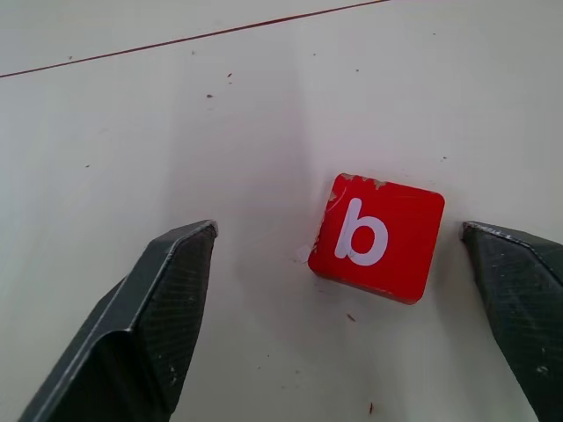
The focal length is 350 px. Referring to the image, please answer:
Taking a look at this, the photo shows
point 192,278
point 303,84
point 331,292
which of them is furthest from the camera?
point 303,84

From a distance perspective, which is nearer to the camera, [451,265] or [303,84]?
[451,265]

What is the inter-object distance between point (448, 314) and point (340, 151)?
0.060m

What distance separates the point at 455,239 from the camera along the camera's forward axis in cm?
10.3

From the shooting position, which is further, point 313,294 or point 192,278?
point 313,294

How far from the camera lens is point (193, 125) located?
0.133 meters

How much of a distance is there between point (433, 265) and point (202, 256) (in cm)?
6.6

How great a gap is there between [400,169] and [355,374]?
6.4 centimetres

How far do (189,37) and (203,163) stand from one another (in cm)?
6.5

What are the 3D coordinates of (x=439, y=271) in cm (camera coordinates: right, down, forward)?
(4.7, 1.8, 10.1)

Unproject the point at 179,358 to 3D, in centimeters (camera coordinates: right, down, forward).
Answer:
(-2.0, 3.0, 7.1)

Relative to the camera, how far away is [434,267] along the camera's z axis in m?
0.101

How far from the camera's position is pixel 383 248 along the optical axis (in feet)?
0.310

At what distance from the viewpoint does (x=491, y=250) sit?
83 millimetres

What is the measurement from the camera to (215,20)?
15.1 centimetres

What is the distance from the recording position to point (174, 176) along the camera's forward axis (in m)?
0.126

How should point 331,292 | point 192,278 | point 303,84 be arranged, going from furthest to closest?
point 303,84, point 331,292, point 192,278

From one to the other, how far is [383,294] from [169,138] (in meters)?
0.095

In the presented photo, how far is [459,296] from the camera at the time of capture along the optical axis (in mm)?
97

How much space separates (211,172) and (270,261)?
1.56 inches

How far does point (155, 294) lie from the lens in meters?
0.065

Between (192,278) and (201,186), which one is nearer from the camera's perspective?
(192,278)

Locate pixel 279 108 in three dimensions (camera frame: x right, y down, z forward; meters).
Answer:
(0.001, -0.038, 0.129)
